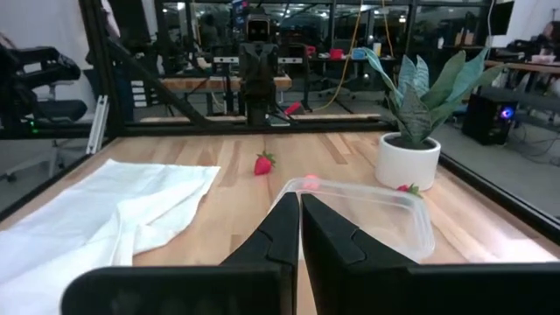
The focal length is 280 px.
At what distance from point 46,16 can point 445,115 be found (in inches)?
143.44

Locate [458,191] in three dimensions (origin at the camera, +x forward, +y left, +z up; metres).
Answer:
(0.479, -0.306, -0.058)

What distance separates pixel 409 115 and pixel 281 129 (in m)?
0.37

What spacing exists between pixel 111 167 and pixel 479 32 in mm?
5158

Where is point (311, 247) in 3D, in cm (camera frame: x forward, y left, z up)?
(9.0, -1.1, -2.8)

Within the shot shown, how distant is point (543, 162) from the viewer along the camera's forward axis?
2919 mm

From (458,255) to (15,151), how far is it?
339.0 centimetres

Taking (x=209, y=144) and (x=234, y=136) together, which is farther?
(x=234, y=136)

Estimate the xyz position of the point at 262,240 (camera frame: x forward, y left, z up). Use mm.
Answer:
(69, 4, -20)

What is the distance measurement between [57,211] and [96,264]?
169 millimetres

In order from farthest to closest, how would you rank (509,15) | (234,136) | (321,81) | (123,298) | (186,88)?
1. (321,81)
2. (509,15)
3. (186,88)
4. (234,136)
5. (123,298)

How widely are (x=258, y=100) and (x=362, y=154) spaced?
293 mm

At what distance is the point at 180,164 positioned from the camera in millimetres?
573

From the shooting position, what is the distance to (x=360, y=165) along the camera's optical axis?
575mm

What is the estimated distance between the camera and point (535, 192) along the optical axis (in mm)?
2379

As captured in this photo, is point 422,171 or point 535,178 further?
point 535,178

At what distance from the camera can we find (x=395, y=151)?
1.530ft

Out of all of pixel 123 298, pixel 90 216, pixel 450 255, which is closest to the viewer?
pixel 123 298

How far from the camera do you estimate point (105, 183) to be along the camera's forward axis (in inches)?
19.24

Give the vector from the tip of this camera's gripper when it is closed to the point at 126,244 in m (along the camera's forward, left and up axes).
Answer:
(0.218, 0.186, -0.083)

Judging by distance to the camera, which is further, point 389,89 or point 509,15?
point 509,15

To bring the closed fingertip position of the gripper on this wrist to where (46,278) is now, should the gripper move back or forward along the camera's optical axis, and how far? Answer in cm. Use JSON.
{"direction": "forward", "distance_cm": 16.6}

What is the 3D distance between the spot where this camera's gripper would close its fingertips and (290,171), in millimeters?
437

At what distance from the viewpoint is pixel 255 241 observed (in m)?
0.07

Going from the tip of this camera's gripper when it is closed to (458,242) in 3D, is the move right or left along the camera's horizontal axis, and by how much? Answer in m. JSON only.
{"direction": "right", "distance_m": 0.216}

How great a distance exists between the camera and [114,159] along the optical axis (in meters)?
0.59

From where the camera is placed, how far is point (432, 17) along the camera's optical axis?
435.7 centimetres
